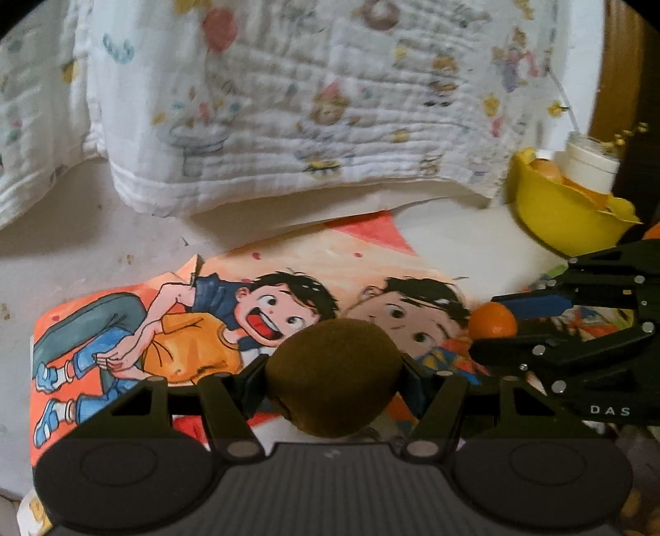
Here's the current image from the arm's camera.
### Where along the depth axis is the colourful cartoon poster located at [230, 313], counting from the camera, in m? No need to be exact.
0.22 metres

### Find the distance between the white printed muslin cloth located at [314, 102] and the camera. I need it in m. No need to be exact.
0.18 metres

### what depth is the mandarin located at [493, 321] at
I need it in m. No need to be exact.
0.17 metres

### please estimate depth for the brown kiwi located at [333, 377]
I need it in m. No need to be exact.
0.12 metres

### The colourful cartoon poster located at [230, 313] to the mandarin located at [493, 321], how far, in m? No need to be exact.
0.18 metres

